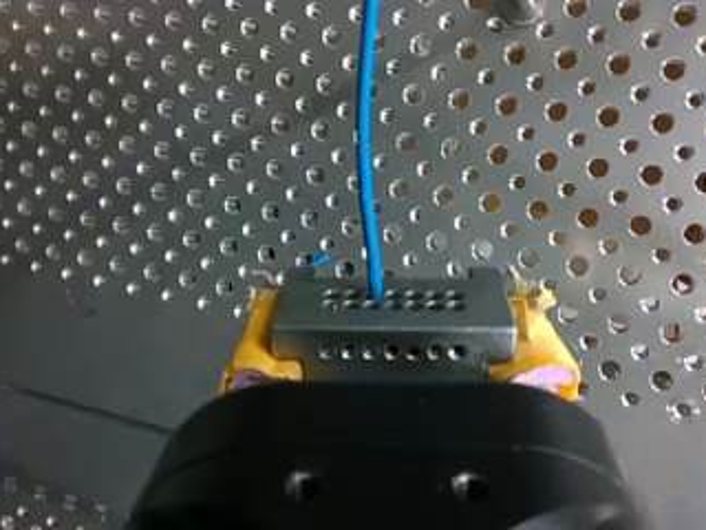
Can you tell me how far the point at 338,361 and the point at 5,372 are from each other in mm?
319

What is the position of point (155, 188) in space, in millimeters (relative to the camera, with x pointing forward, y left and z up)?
(330, 96, 37)

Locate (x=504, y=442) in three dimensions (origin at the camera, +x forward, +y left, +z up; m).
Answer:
(0.078, -0.018, -0.021)

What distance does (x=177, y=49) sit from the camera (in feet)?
1.038

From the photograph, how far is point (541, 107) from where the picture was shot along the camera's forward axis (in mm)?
265

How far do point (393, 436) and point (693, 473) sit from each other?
233mm

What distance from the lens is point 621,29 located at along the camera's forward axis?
0.253 meters

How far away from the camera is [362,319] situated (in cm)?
11.7

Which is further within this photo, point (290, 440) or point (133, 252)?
point (133, 252)

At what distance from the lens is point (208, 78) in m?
0.313

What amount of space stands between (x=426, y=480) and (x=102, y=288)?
305mm

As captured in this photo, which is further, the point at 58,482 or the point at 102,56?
the point at 58,482

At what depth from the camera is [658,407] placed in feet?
0.860

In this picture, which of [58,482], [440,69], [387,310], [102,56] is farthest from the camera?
[58,482]

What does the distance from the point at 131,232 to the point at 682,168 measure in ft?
0.832

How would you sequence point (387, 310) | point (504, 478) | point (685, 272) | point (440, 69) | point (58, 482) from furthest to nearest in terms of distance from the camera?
point (58, 482), point (440, 69), point (685, 272), point (387, 310), point (504, 478)

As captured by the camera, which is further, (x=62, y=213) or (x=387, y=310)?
(x=62, y=213)

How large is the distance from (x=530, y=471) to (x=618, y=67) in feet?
0.742

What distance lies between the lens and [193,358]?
0.333 metres

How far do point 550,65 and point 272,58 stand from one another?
122 millimetres

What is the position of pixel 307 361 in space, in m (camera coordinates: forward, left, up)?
(0.119, 0.008, -0.017)

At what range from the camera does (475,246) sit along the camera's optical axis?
0.281m

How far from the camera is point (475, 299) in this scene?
0.121 metres
